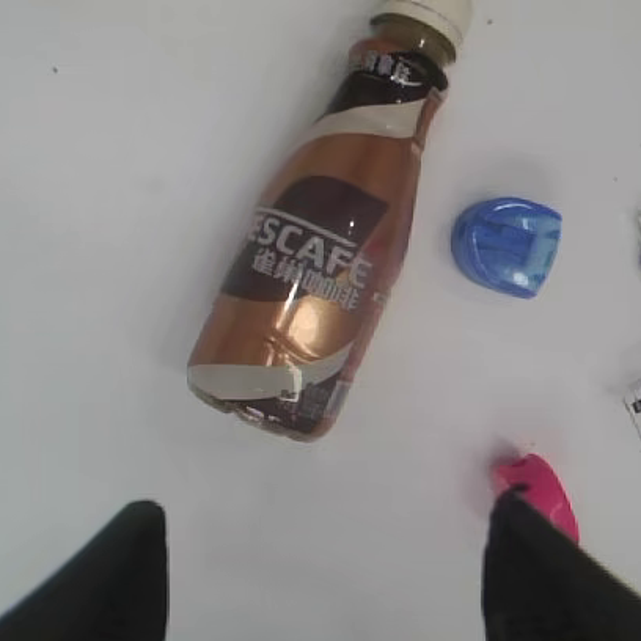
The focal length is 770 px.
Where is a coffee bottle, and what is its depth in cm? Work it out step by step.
Location: (321, 267)
Edge pixels: (273, 174), (408, 234)
Apparent size = sqrt((408 - 273)^2 + (234 - 174)^2) = 148 px
Physical size ≈ 5.1 cm
Distance from the camera = focal length * physical size / apparent size = 770 * 5.1 / 148 = 26.5 cm
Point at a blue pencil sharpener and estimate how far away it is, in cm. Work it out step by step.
Location: (509, 247)
Edge pixels: (452, 225), (553, 259)
Apparent size = sqrt((553 - 452)^2 + (259 - 225)^2) = 107 px
Physical size ≈ 4.2 cm
Distance from the camera = focal length * physical size / apparent size = 770 * 4.2 / 107 = 30.2 cm
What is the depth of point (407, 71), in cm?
26.0
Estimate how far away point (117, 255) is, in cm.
29.7
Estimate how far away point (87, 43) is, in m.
0.286
